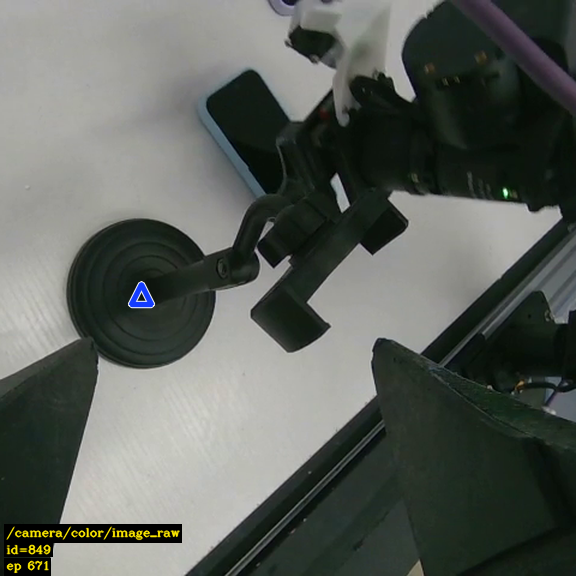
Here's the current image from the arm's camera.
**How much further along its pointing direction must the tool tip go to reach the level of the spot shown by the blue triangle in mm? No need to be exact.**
138

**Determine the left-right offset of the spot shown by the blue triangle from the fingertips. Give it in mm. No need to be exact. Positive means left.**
+71

